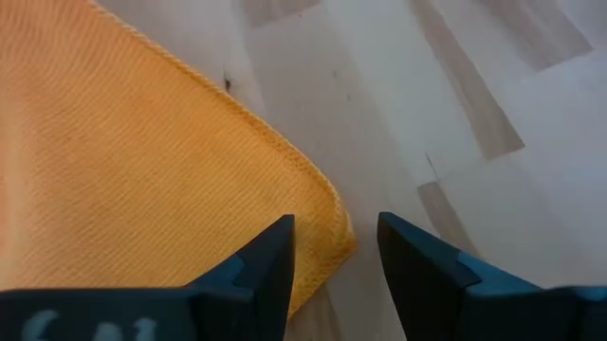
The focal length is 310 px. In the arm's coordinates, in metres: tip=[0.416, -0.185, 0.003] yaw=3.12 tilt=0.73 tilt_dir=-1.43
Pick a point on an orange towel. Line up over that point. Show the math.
Orange towel: pixel (150, 175)
Going straight down, the gripper lands at: (335, 228)
Offset right in the image ~ -0.075 m
Offset up in the image ~ 0.023 m
Image right, in the arm's axes = (cos(yaw), sin(yaw)) = (cos(3.12), sin(3.12)) = (-1.000, 0.022)
Image up, in the arm's axes = (-sin(yaw), cos(yaw)) = (-0.022, -1.000)
Move = offset right * image right + offset up * image up = -0.075 * (-1.000, 0.022) + 0.023 * (-0.022, -1.000) = (0.074, -0.025) m
New position = tip + move = (0.416, -0.185) + (0.074, -0.025) = (0.490, -0.210) m
Length of the move = sqrt(0.074**2 + (-0.025)**2) = 0.078 m
Lined up before moving (within 0.02 m)? 0.078 >= 0.02, so no
